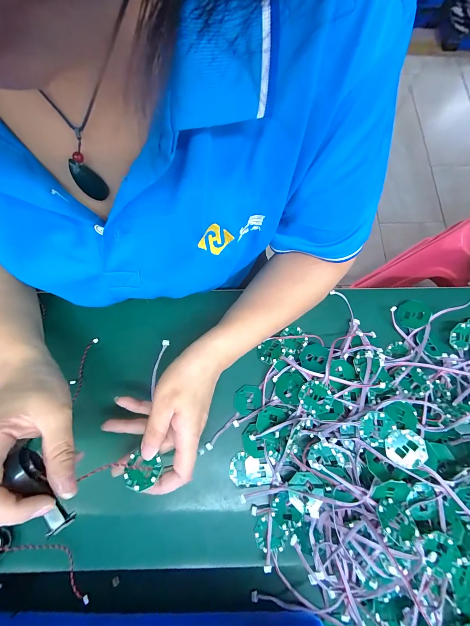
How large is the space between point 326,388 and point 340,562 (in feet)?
0.523

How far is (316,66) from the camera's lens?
0.140 metres

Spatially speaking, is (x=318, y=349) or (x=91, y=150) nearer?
(x=91, y=150)

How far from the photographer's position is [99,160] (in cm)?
16.5

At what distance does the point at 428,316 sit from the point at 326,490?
0.763 ft

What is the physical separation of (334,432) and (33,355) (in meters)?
0.304

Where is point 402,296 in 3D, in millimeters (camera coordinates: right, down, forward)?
(217, -22, 351)

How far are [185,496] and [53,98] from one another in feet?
1.123

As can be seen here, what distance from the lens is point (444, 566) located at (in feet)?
0.786

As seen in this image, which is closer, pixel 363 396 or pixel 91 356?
pixel 363 396

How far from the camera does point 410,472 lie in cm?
25.5

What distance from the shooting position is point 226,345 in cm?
26.1

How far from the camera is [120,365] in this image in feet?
1.065

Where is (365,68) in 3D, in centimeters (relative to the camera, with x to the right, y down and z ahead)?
(7.2, -13.4, 14.8)

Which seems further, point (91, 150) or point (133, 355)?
point (133, 355)

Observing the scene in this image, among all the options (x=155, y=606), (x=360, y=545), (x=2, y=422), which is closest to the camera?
(x=2, y=422)

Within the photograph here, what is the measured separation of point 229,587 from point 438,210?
4.841 feet

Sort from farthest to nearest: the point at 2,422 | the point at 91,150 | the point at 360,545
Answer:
the point at 360,545 > the point at 2,422 > the point at 91,150

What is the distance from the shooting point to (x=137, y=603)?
26.9 centimetres

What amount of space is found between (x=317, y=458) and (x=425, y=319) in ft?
0.690

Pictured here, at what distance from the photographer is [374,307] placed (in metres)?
0.355

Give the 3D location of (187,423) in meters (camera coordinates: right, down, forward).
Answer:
(-0.041, 0.094, 0.231)

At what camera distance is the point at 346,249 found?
280 millimetres
